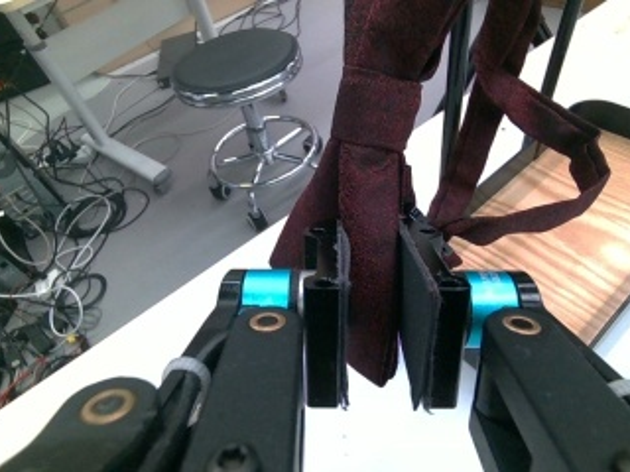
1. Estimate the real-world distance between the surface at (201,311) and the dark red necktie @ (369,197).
approx. 8.8 in
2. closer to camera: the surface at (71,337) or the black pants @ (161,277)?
not in the image
